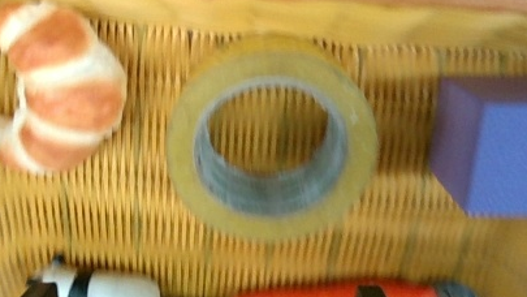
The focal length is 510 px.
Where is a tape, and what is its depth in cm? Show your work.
Position in the image: (296, 202)
Opposite edges: (205, 224), (334, 63)
Size in pixels = sqrt((334 - 205)^2 + (224 - 63)^2) = 206 px
Real size: about 11.3 cm
Depth = focal length * real size / size in pixels = 510 * 11.3 / 206 = 28.0 cm
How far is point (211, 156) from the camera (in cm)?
30.5
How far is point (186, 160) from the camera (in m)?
0.269
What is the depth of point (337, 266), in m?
0.344
